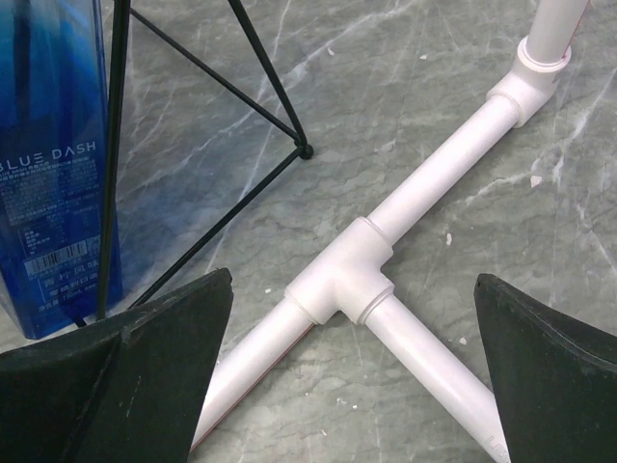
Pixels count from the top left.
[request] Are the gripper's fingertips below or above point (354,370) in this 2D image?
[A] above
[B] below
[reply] A
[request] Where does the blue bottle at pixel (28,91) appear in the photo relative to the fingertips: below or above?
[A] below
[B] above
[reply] B
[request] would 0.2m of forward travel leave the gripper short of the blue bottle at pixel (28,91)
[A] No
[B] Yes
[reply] A
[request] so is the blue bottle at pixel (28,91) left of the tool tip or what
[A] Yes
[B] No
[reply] A
